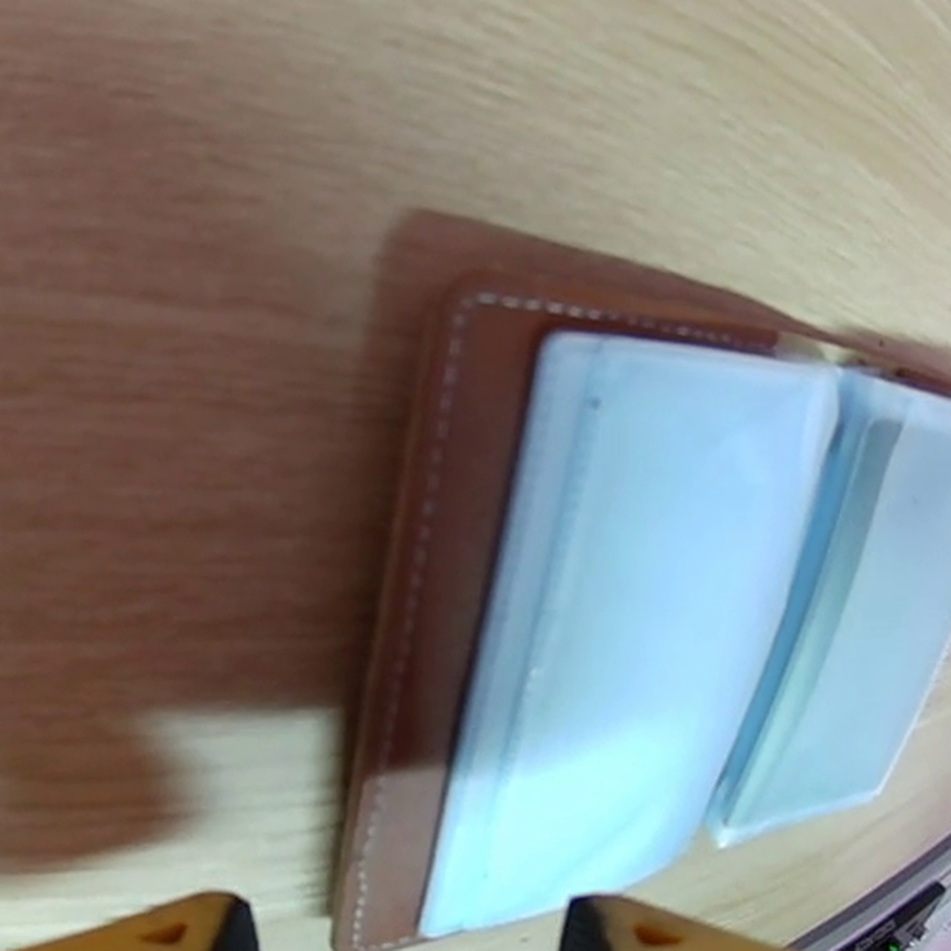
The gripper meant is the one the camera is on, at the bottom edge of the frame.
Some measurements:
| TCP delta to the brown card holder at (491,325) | Right 1 cm, up 7 cm, forward 2 cm. |
